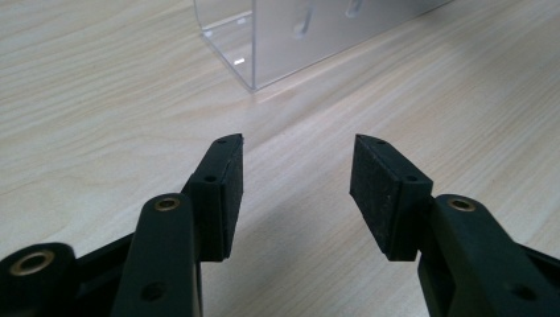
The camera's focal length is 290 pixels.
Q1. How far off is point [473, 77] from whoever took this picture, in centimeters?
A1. 18.8

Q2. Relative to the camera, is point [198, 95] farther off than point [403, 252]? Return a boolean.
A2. true

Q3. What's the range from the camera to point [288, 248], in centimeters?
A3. 12.2

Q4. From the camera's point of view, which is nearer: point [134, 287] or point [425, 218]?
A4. point [134, 287]

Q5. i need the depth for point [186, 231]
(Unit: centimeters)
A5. 6.0

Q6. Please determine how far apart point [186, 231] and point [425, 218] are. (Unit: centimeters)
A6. 6.0

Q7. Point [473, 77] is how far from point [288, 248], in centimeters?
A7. 16.9

